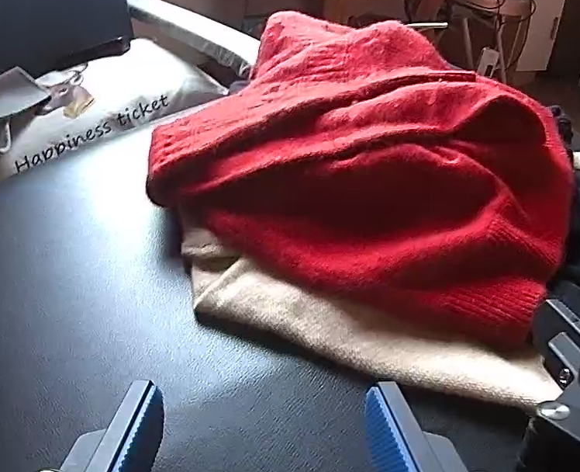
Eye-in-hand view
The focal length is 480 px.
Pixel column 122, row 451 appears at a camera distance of 3.4in.
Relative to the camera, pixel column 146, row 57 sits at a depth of 32.0in.
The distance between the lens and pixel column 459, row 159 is 11.5in.
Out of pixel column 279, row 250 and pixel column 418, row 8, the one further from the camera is pixel column 418, row 8.
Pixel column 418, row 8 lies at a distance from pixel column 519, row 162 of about 43.1in.
